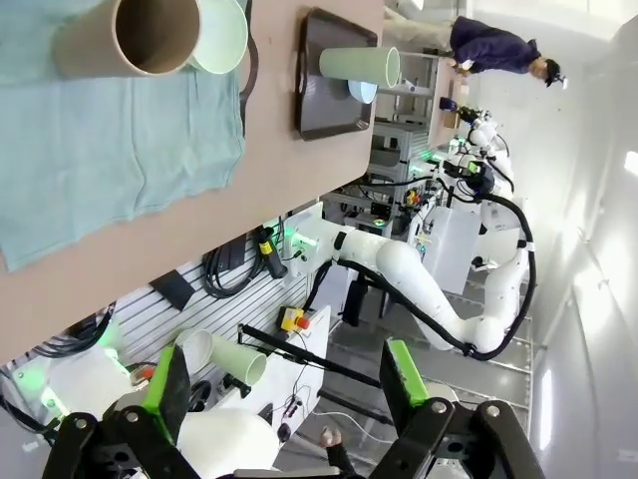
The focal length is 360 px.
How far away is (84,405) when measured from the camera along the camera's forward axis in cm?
44.1

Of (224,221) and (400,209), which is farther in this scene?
(400,209)

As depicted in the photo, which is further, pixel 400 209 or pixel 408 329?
pixel 408 329

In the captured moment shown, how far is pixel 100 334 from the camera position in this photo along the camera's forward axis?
53.1 centimetres

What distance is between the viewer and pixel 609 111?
2.807 metres

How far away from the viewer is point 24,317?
12.76 inches

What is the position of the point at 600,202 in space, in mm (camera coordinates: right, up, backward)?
(3062, 477, -2947)

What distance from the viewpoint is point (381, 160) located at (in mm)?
2980

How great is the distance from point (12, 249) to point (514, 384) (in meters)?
4.591

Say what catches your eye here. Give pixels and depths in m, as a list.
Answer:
- tan cup [131,41]: 0.292 m

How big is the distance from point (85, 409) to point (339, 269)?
224.7 centimetres

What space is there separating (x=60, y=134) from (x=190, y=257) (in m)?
0.303

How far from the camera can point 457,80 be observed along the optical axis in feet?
8.341

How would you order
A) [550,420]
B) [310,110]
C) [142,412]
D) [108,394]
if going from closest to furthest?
[142,412] < [108,394] < [310,110] < [550,420]

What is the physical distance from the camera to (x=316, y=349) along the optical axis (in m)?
1.452

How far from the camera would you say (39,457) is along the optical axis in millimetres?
480

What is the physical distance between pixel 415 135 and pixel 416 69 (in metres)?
2.083

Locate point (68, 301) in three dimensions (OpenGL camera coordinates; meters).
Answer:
(-0.305, -0.069, -0.379)
